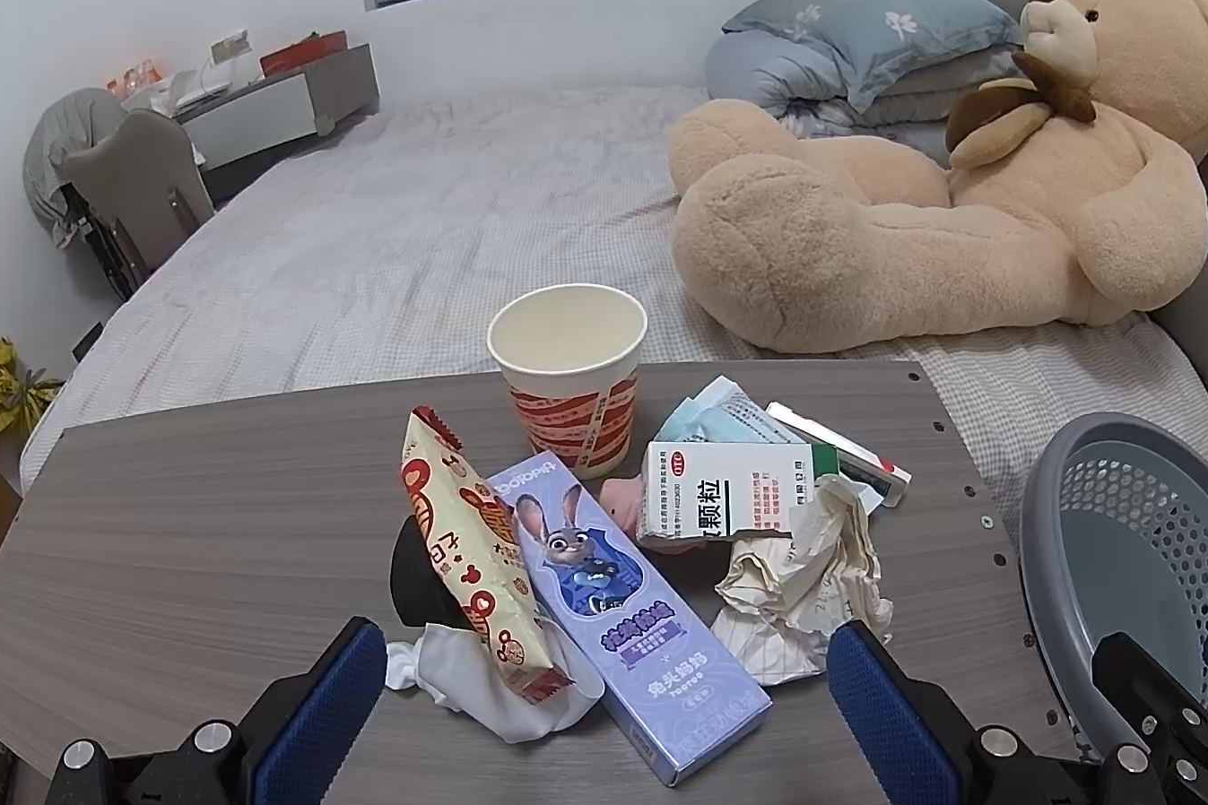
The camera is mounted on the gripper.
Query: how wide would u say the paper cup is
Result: The paper cup measures 2.4 in across.
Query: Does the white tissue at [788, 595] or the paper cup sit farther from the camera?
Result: Out of the white tissue at [788, 595] and the paper cup, the one further from the camera is the paper cup.
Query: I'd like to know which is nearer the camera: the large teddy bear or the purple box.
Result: Comparing how far the large teddy bear and the purple box are from the camera, the nearer is the purple box.
